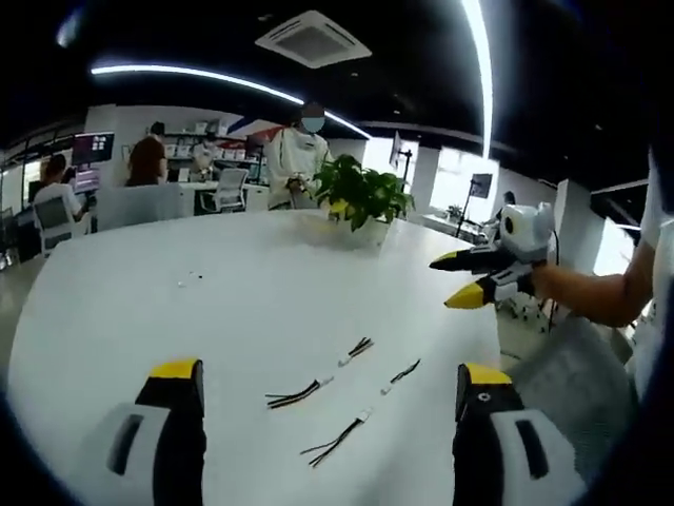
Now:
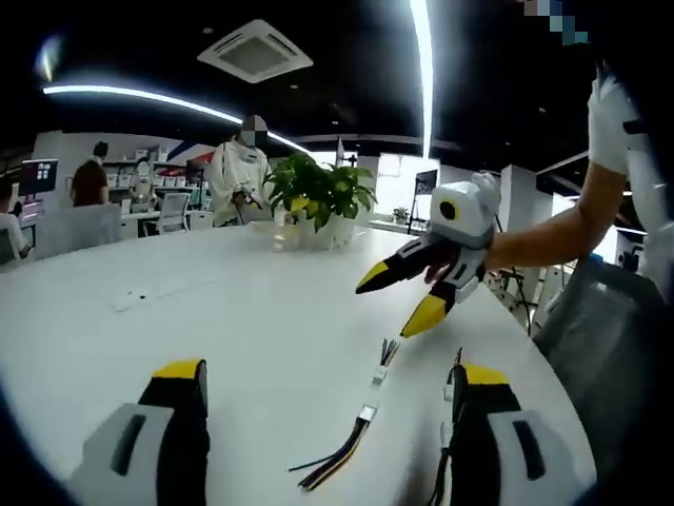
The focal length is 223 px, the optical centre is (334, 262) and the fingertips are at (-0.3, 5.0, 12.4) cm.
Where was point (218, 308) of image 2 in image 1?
[259, 293]
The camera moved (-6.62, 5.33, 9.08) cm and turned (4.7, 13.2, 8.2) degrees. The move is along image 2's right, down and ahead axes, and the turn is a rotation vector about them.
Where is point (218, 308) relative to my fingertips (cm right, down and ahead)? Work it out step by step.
In image 1: (259, 293)
Lens distortion: too large to triangulate
Depth by eye ≈ 27.3 cm
Right of the camera ≈ -16.0 cm
Down from the camera ≈ 6.3 cm
Offset = (right, down, depth) − fingertips = (-16.0, 6.3, 27.3) − (-0.3, 5.0, 12.4) = (-15.7, 1.3, 14.9) cm
Between the fingers? no
